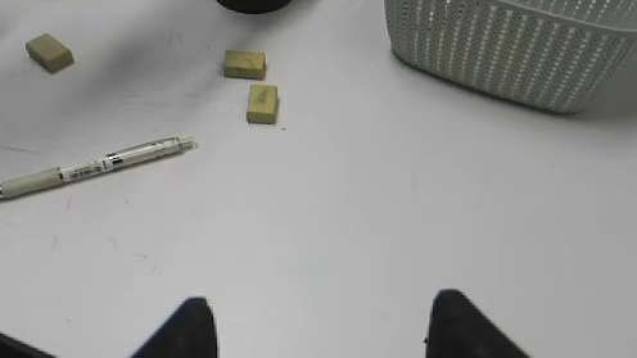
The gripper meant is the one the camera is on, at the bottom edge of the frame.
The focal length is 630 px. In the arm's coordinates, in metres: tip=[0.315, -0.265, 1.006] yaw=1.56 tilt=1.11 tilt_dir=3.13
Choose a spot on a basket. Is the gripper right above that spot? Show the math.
Basket: at (527, 16)
Going straight down, the gripper lands: below the picture
Gap right in the picture: about 0.145 m
Gap up in the picture: about 0.317 m
Picture right, in the arm's axes = (cos(yaw), sin(yaw)) = (cos(1.56), sin(1.56)) = (0.011, 1.000)
Picture up, in the arm's axes = (-sin(yaw), cos(yaw)) = (-1.000, 0.011)
Move = gap right * picture right + gap up * picture up = 0.145 * (0.011, 1.000) + 0.317 * (-1.000, 0.011) = (-0.315, 0.148) m
Target = tip + move = (0.315, -0.265) + (-0.315, 0.148) = (0.000, -0.117) m
Length of the move = sqrt((-0.315)^2 + 0.148^2) = 0.348 m
Lined up (within 0.02 m)? 0.348 >= 0.02, so no
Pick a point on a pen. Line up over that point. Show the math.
Pen: at (147, 152)
Going straight down, the gripper lands: below the picture
Gap right in the picture: about -0.119 m
Gap up in the picture: about 0.258 m
Picture right, in the arm's axes = (cos(yaw), sin(yaw)) = (cos(1.56), sin(1.56)) = (0.011, 1.000)
Picture up, in the arm's axes = (-sin(yaw), cos(yaw)) = (-1.000, 0.011)
Move = gap right * picture right + gap up * picture up = -0.119 * (0.011, 1.000) + 0.258 * (-1.000, 0.011) = (-0.259, -0.116) m
Target = tip + move = (0.315, -0.265) + (-0.259, -0.116) = (0.056, -0.381) m
Length of the move = sqrt((-0.259)^2 + (-0.116)^2) = 0.284 m
Lined up before the move (within 0.02 m)? 0.284 >= 0.02, so no
